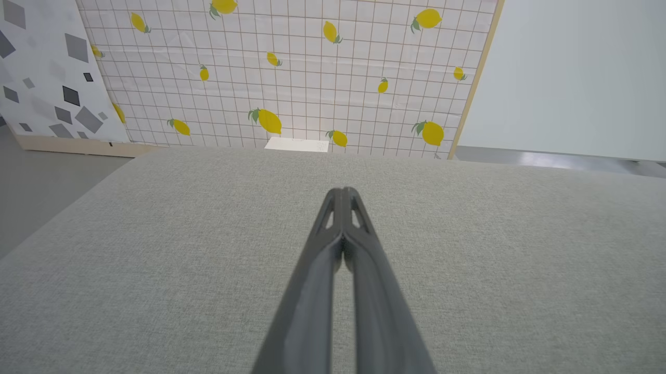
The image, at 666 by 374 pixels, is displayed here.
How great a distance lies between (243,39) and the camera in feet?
2.519

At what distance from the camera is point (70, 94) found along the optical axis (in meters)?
0.890

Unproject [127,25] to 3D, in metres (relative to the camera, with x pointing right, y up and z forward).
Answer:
(-0.636, 0.475, 0.752)

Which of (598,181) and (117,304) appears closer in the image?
(117,304)

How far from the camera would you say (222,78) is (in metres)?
0.837

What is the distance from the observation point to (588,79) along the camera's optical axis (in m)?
0.946

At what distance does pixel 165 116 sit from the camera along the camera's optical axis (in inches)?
36.51

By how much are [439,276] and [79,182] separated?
128.9 centimetres

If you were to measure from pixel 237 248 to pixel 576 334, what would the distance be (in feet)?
0.975

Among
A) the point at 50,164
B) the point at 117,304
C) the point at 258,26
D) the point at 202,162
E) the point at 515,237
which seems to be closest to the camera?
the point at 117,304

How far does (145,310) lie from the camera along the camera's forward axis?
0.636 feet

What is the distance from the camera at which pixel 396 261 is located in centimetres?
23.8

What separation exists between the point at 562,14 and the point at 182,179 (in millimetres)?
1262

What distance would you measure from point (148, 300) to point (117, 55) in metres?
0.968

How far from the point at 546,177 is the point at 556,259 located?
211 mm

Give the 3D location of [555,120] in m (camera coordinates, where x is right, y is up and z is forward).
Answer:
(0.959, 0.245, 1.044)

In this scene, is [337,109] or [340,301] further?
[337,109]

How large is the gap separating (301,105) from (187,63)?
0.394 metres

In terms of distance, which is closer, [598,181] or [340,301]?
[340,301]

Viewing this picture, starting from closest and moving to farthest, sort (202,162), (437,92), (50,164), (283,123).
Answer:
(202,162)
(437,92)
(283,123)
(50,164)

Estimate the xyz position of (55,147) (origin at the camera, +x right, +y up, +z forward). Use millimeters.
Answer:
(-1198, 131, 1035)

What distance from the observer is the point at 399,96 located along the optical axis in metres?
0.848

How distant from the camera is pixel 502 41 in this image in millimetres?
888
